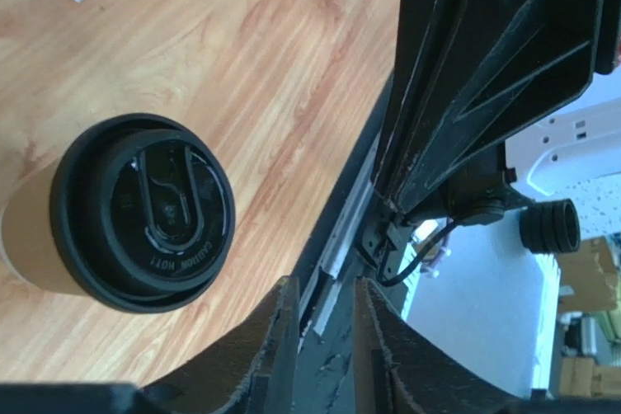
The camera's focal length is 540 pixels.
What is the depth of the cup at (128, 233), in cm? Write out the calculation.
Real size ≈ 8.0 cm
Opposite edges: (64, 153), (185, 304)
Apparent size = √((185 - 64)² + (304 - 153)²) = 193 px
Distance from the camera = focal length × real size / apparent size = 540 × 8.0 / 193 = 22.4 cm
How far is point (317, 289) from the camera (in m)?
0.479
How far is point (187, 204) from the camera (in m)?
0.239
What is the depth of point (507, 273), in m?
0.843
